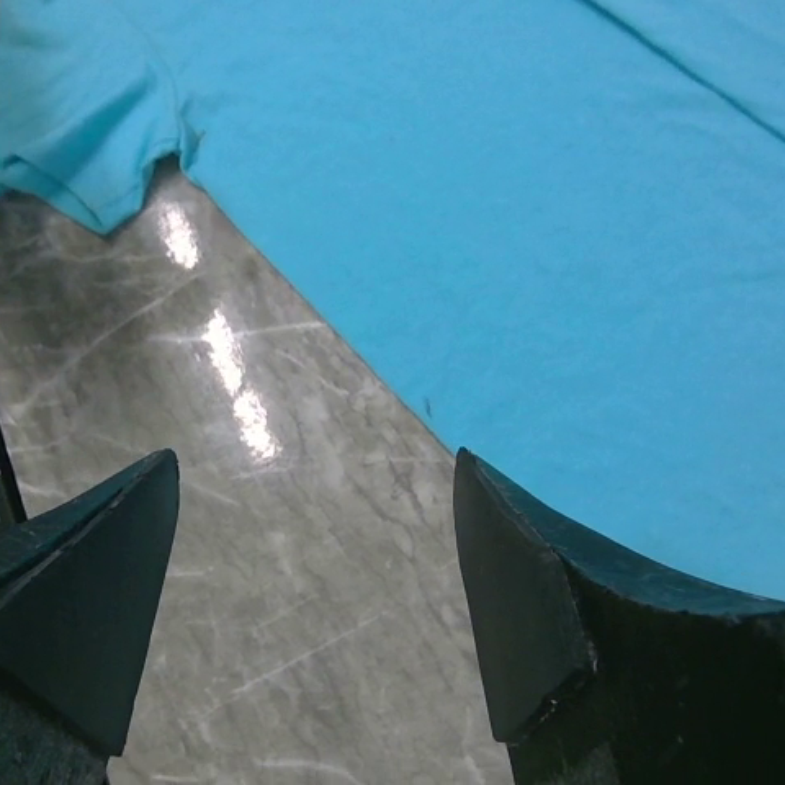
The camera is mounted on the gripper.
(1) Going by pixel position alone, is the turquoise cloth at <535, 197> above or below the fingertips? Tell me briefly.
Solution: In the image, the turquoise cloth at <535, 197> is above the fingertips.
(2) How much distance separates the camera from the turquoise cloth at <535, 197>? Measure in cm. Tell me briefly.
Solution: It's 32.8 cm away.
